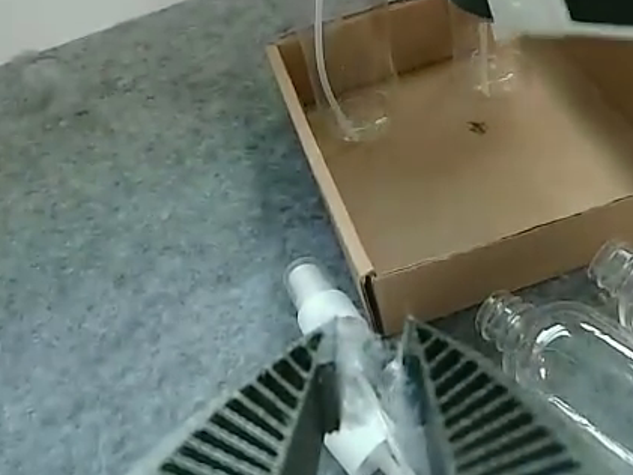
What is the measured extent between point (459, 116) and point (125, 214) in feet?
0.547

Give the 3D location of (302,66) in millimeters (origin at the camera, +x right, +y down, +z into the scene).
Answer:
(-6, -82, 329)

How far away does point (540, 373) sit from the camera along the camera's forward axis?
0.240 metres

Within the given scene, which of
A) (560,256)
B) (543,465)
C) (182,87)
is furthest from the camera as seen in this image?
(182,87)

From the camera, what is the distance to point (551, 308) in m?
0.254

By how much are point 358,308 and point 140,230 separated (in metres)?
0.116

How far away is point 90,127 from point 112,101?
0.069 feet

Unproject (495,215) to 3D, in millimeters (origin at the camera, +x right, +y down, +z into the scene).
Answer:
(76, -9, 285)

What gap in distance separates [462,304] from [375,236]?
0.055 metres

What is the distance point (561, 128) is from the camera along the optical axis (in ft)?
1.010

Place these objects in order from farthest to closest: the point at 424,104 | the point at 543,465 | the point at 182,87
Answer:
the point at 182,87 → the point at 424,104 → the point at 543,465

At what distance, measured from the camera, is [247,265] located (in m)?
0.298

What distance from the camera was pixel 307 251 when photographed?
296 millimetres

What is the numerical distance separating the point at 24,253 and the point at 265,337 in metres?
0.131

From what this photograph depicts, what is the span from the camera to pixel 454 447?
0.098m

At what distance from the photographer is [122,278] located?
0.307 metres

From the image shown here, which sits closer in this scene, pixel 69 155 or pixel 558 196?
pixel 558 196

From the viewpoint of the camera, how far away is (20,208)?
0.348 meters

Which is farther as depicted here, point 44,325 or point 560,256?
point 44,325

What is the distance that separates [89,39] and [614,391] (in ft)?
1.189

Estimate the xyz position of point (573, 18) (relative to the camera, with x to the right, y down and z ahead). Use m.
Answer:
(0.081, -0.069, 0.209)

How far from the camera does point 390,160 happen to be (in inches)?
12.47

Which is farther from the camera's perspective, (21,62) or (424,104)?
(21,62)
